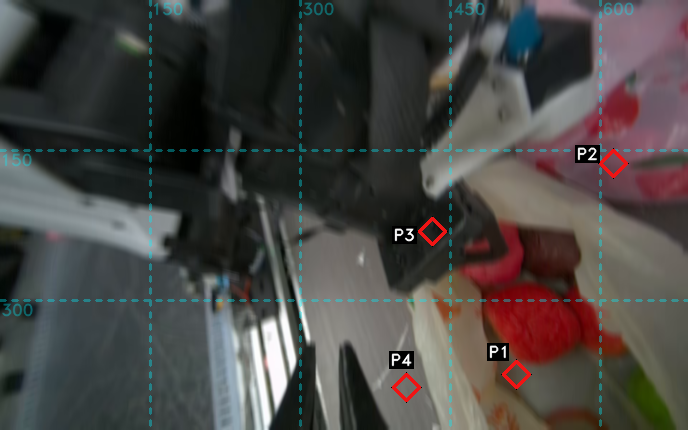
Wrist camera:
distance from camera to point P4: 0.28m.
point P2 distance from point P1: 0.22m.
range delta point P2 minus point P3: 0.09m.
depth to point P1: 0.25m.
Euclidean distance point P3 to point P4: 0.22m.
